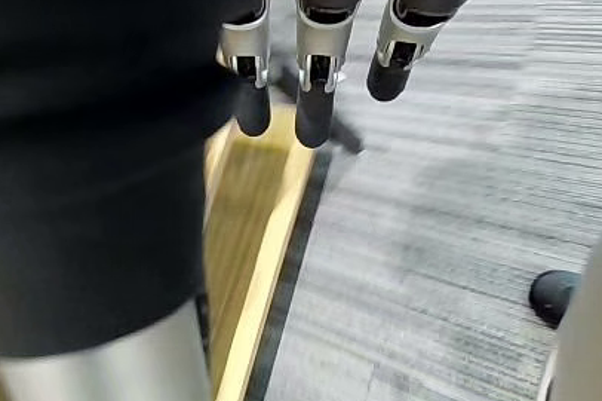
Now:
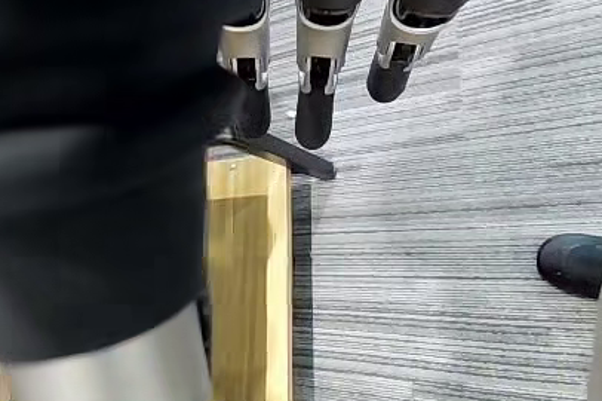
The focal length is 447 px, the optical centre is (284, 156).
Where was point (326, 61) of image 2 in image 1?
on the gripper
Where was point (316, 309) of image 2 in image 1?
[303, 271]
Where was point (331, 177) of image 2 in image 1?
[356, 152]
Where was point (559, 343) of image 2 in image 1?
[526, 371]
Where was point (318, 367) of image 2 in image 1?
[289, 325]
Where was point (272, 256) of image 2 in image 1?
[277, 209]
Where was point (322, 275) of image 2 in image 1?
[318, 242]
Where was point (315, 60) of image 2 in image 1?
on the gripper
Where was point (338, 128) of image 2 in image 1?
[376, 107]
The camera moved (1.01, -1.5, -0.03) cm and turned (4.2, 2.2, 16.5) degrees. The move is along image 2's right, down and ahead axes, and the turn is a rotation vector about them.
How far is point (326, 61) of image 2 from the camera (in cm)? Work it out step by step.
Same point in image 1: it moves with the camera, so can't triangulate
Estimated depth ≈ 14.6 cm
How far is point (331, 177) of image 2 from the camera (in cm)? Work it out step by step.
Same point in image 1: (356, 152)
Lens distortion: small
Without the rotation = (356, 152) rotated by (-4.2, -2.2, -16.5) degrees = (339, 167)
Shift in y = 167 − 177 = -10 px
Pixels from centre = 167 − 156 = 11 px
Depth = (focal length × move down − pixels from centre × move ahead) / shift = (447 × (-1.5) − 11 × (-0.03)) / (-10) = (-670.5 − (-0.33)) / (-10) = -670.17 / (-10) = 67.0 cm
